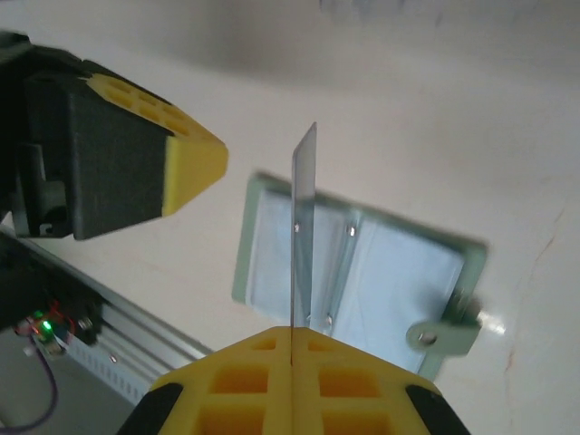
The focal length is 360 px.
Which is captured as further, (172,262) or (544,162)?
(172,262)

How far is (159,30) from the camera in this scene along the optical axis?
10.50 inches

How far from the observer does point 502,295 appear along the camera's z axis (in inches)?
8.10

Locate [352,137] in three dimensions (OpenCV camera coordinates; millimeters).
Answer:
(40, -50, 222)

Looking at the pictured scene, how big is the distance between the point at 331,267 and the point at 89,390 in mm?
395

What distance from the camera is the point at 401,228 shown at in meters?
0.221

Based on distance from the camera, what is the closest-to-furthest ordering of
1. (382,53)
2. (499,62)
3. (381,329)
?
1. (499,62)
2. (382,53)
3. (381,329)

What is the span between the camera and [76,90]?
0.120 meters

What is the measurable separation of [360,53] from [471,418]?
0.243 metres

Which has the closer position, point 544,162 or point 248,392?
point 248,392

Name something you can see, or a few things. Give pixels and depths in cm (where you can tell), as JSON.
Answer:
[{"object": "blue credit card", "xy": [304, 227]}, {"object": "open card holder", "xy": [381, 267], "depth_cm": 23.4}]

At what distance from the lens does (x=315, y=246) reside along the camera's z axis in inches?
9.85

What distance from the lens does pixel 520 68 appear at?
6.91 inches

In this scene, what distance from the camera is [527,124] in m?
0.180

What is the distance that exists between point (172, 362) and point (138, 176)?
0.932 feet

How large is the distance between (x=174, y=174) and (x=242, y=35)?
0.142 meters

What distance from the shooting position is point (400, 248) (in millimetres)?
225

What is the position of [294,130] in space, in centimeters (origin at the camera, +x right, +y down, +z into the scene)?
(0.4, -5.8, 23.8)
